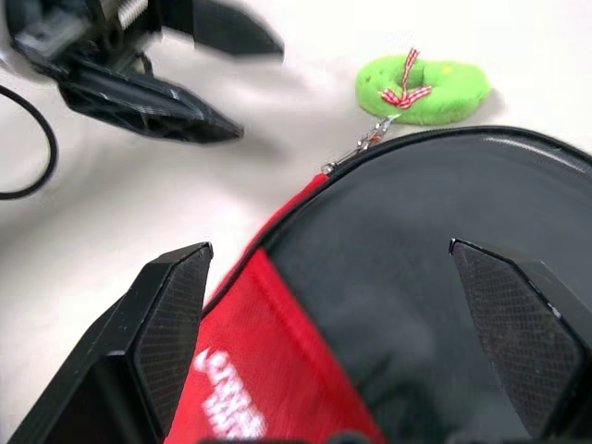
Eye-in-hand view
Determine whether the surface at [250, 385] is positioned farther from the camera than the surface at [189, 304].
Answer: Yep.
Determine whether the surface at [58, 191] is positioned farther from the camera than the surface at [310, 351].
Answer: Yep.
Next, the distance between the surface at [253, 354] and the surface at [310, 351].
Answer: Roughly 2 cm.
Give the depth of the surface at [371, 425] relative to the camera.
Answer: Roughly 13 cm.
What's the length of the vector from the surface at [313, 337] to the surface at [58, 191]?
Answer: Roughly 21 cm.
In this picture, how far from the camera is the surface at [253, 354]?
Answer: Roughly 15 cm.
